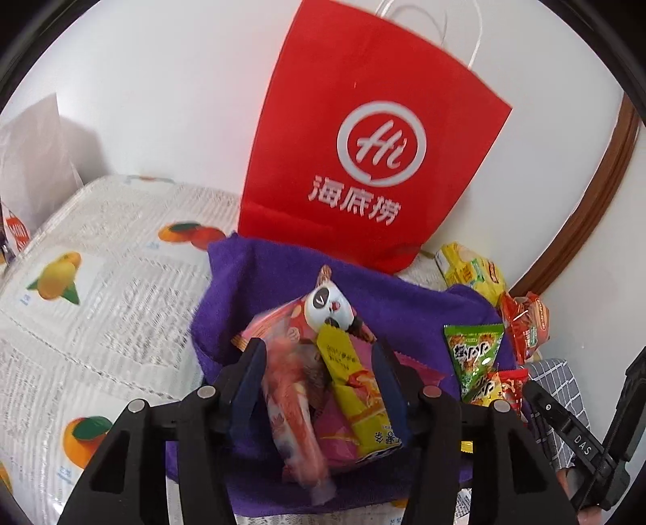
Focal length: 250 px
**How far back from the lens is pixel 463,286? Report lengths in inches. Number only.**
12.6

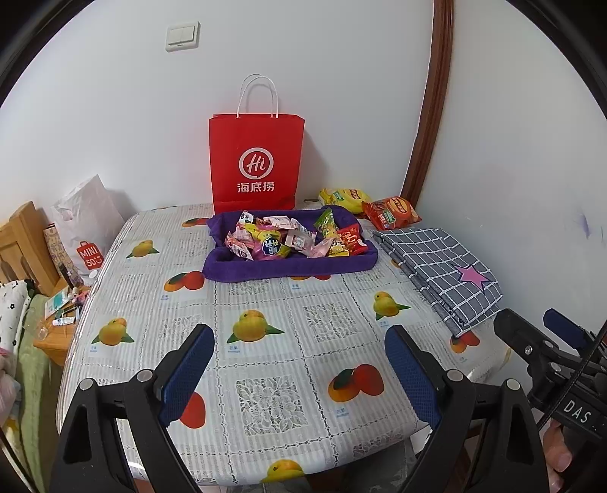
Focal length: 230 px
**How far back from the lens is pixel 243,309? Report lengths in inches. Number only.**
14.6

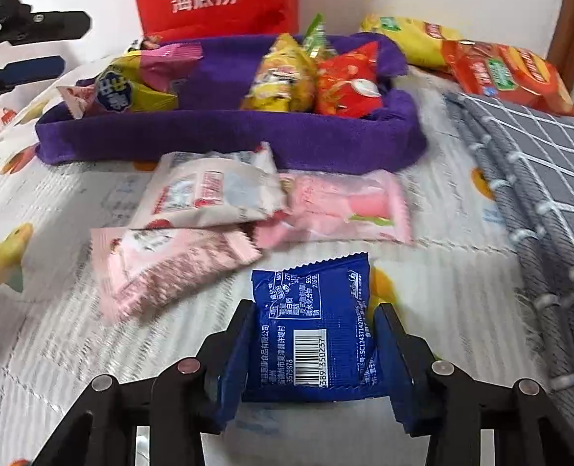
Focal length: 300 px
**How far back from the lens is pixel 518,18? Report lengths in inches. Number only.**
11.8

